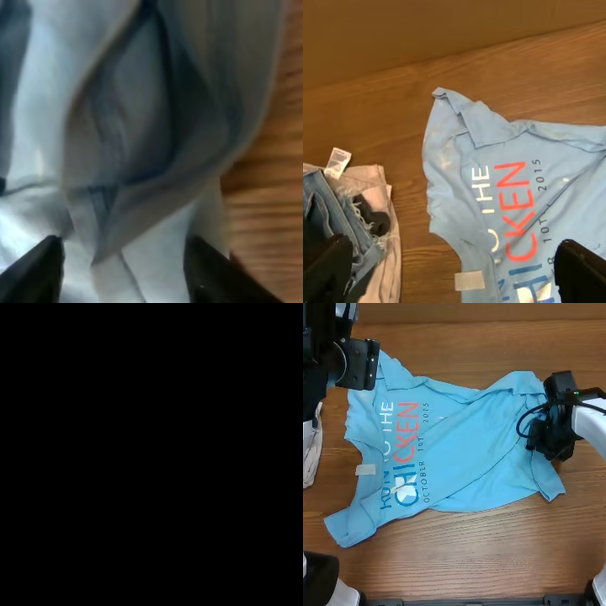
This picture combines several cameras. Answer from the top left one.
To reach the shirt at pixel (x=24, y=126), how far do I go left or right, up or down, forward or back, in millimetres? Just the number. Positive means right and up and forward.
-43, 31, 41

